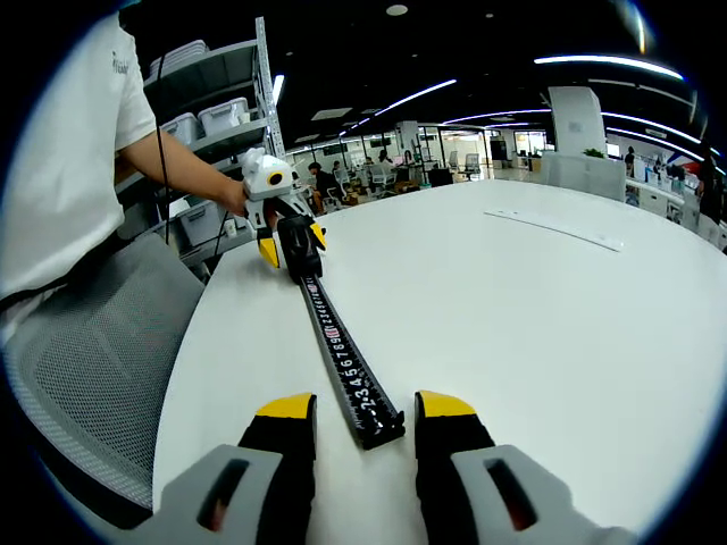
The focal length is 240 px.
Operator: Which of the two, the blade at 348,369 or the point at 360,480, is further from the camera?
(1) the point at 360,480
(2) the blade at 348,369
Robot: 2
Operator: Which of the two, the point at 397,333 or the point at 354,378, is further from the camera?
(1) the point at 354,378
(2) the point at 397,333
Robot: 2
Operator: Which of the two, the point at 528,122 or the point at 489,345, is further from the camera?
(1) the point at 528,122
(2) the point at 489,345
Robot: 1
